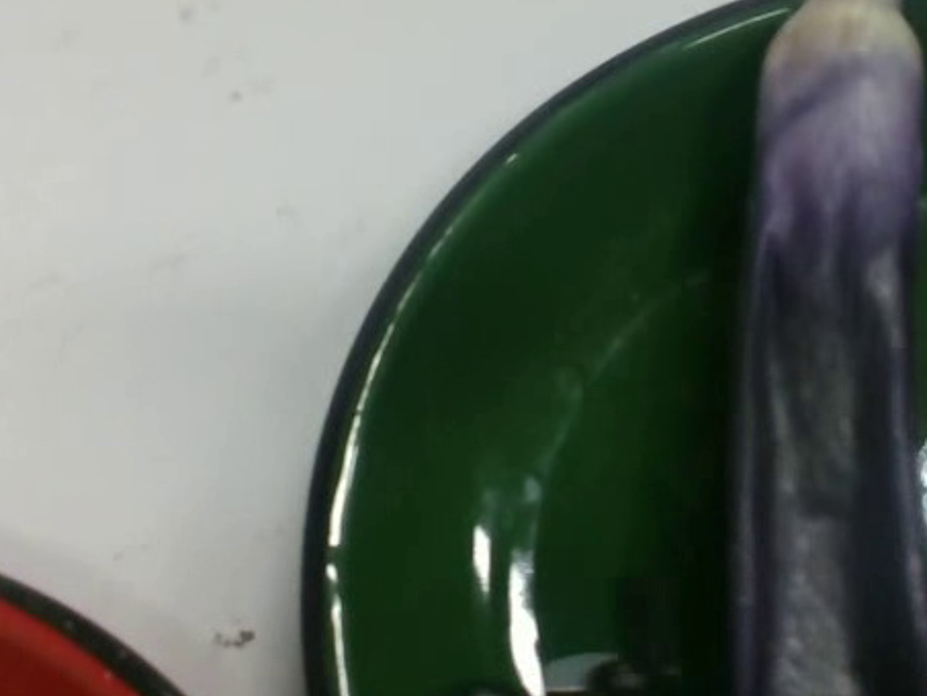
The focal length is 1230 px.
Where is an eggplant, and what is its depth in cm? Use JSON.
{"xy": [835, 224], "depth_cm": 20.5}
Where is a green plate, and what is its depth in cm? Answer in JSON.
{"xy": [522, 465], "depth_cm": 23.6}
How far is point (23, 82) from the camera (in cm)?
29.3
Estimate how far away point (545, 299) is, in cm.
23.8
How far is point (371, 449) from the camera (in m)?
0.211
